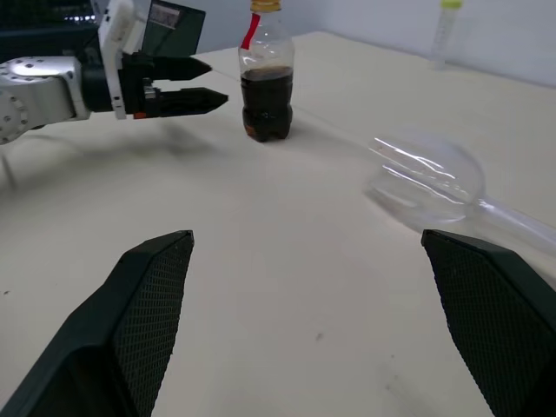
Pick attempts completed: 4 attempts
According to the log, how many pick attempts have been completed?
The log states that 4 pick attempts have been completed.
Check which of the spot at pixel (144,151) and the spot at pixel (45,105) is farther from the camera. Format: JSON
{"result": "spot at pixel (144,151)"}
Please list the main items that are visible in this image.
Bottle, clear plastic scoop-like object, capped tube, robotic gripper, table
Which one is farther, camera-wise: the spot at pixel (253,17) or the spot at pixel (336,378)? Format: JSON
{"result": "spot at pixel (253,17)"}
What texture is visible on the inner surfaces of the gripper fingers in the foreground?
A fine grid-like texture
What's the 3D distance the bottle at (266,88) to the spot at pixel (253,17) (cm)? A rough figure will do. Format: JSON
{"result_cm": 7}
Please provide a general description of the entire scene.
A pale tabletop is seen from between two dark gripper fingers. A bottle of dark liquid stands near another robotic gripper at the upper left, while a transparent object with a rounded end and a long handle lies on the right. A clear tube with a yellow-green cap stands in the background.
